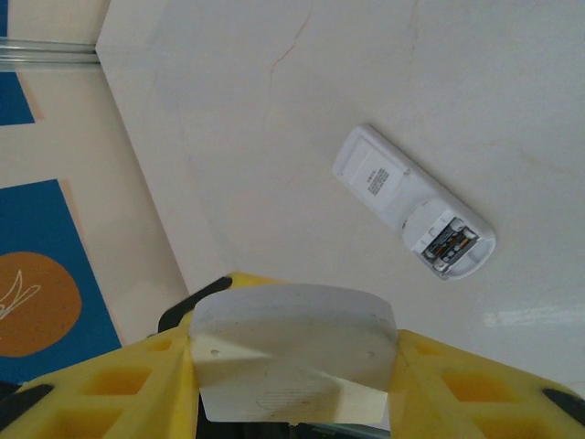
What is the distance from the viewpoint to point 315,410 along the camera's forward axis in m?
0.097

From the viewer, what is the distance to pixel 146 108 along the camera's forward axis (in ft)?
1.948

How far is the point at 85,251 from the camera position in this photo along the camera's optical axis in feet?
2.101

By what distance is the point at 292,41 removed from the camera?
13.49 inches

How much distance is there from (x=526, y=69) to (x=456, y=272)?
145 millimetres

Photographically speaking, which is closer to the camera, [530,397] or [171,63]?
[530,397]

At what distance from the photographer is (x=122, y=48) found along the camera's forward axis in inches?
23.50

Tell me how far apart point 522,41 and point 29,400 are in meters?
0.281

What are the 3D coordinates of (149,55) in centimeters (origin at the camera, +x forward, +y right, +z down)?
(54.1, -21.4, -24.9)

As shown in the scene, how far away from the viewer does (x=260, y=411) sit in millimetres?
98

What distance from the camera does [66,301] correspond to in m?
0.602

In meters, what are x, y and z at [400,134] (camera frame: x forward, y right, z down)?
(0.291, 0.089, -0.069)

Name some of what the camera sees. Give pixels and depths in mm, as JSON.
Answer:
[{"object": "batteries", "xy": [450, 245], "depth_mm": 270}, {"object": "battery cover", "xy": [292, 380], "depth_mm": 90}, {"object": "remote control", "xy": [393, 184], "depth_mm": 290}, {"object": "table", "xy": [228, 110], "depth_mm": 440}]

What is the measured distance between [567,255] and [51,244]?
2.306 feet

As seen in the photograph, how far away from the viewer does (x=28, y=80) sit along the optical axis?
0.656m

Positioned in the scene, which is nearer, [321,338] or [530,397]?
[530,397]

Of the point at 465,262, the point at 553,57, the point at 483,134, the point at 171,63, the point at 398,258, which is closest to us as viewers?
the point at 553,57

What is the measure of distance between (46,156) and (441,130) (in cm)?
66.9
